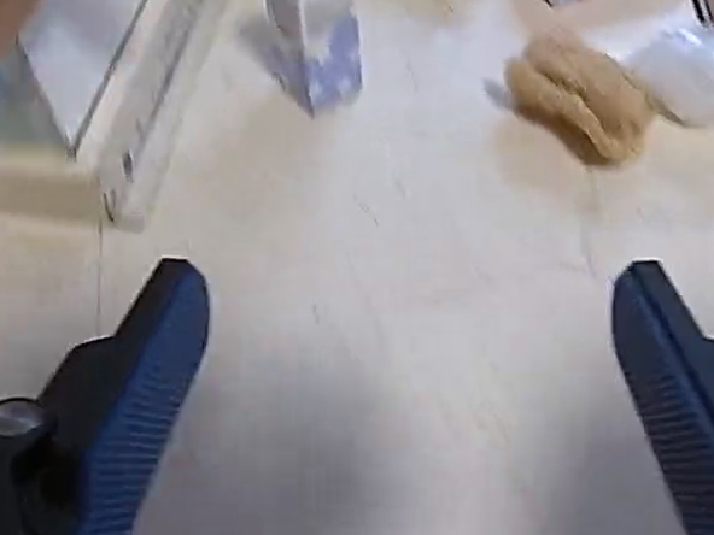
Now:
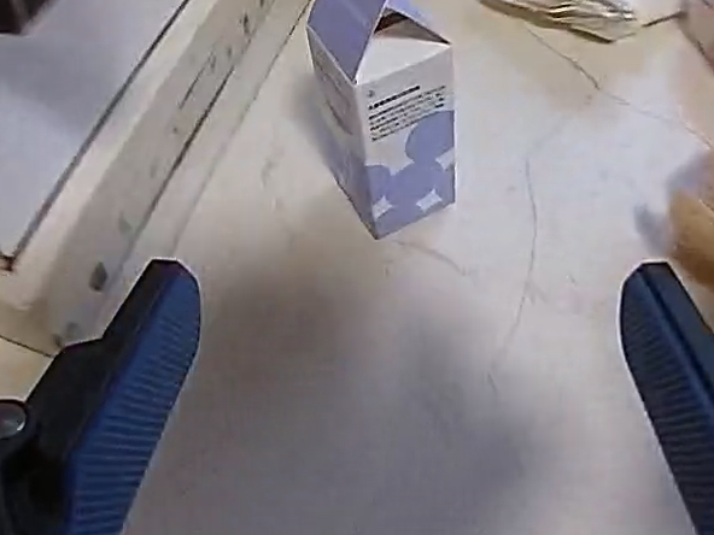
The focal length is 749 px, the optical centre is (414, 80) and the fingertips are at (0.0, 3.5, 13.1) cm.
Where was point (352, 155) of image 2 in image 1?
[294, 54]
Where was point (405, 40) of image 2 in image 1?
out of view
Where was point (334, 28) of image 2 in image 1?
out of view
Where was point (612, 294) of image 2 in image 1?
[473, 135]
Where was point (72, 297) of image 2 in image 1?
[114, 169]
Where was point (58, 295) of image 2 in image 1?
[106, 169]
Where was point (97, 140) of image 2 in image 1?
[116, 69]
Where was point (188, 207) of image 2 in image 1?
[178, 114]
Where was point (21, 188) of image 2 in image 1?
[77, 96]
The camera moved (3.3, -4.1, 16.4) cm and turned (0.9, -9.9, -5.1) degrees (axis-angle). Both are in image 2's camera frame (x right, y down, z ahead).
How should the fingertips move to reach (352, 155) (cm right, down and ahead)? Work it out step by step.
In image 1: (294, 54)
Lens distortion: small
With the camera's turn undone = (294, 54) rotated by (-0.9, 9.9, 5.1) degrees = (427, 61)
Shift in y = 61 - 155 = -94 px
Pixels from centre = 61 - 80 = -19 px
Depth = (focal length * move down - pixels from centre * move ahead) / shift = (749 * (-4.1) - (-19) * 16.4) / (-94) = (-3070.9 - (-311.6)) / (-94) = -2759.3 / (-94) = 29.4 cm
Right of the camera = (x - centre x) * depth / focal length = (352 - 414) * 29.4 / 749 = -2.4 cm
Down from the camera = (y - centre y) * depth / focal length = (155 - 80) * 29.4 / 749 = 2.9 cm
Offset = (right, down, depth) - fingertips = (-2.4, 2.9, 29.4) - (0.0, 3.5, 13.1) = (-2.4, -0.6, 16.3) cm
Between the fingers? no
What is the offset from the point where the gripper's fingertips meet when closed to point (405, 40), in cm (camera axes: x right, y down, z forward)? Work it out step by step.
In image 1: out of view, so can't triangulate
Depth by eye ~ 26.4 cm
Right of the camera = (x - centre x) * depth / focal length = (405 - 414) * 26.4 / 749 = -0.3 cm
Down from the camera = (y - centre y) * depth / focal length = (40 - 80) * 26.4 / 749 = -1.4 cm
Offset = (right, down, depth) - fingertips = (-0.3, -1.4, 26.4) - (0.0, 3.5, 13.1) = (-0.3, -4.9, 13.3) cm
Between the fingers? no
